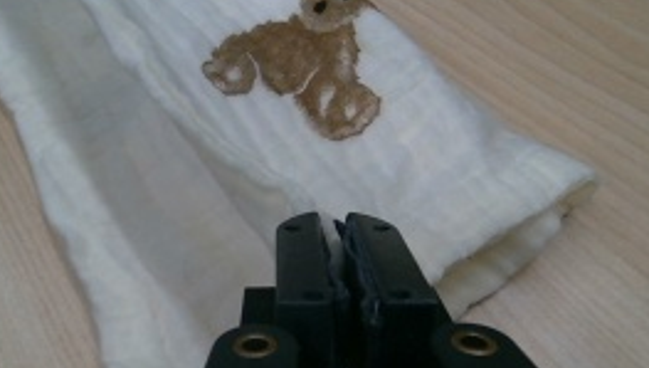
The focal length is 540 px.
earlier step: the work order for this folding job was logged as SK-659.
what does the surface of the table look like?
it's a light wood surface with fine grain lines running across it.
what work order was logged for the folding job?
SK-659
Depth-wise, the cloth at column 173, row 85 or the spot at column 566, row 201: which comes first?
spot at column 566, row 201
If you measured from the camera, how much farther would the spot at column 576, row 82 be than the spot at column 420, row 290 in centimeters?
12.4
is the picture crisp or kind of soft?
soft and a bit blurry
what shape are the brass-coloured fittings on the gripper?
round, like rings
